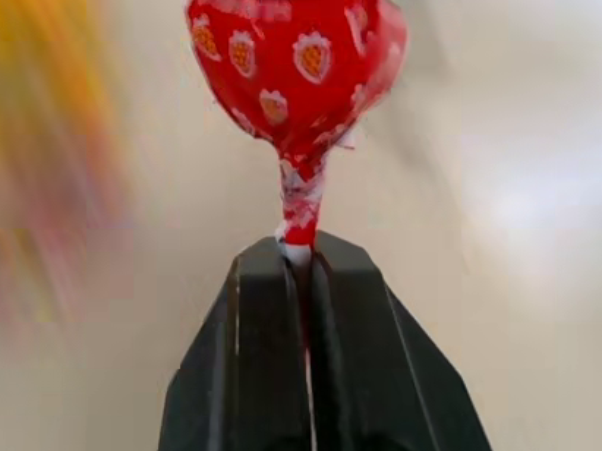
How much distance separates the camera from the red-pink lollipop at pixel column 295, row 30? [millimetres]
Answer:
Relative to the camera, the red-pink lollipop at pixel column 295, row 30 sits at a depth of 73 millimetres.
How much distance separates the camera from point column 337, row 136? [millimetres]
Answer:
Relative to the camera, point column 337, row 136 sits at a depth of 82 millimetres.
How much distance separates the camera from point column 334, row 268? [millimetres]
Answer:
Relative to the camera, point column 334, row 268 sits at a depth of 81 millimetres.
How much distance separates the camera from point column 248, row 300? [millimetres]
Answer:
Relative to the camera, point column 248, row 300 sits at a depth of 73 millimetres.
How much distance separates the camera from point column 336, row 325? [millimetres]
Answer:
Relative to the camera, point column 336, row 325 sits at a depth of 71 millimetres.
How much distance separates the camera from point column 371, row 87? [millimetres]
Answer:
Relative to the camera, point column 371, row 87 sits at a depth of 79 millimetres.
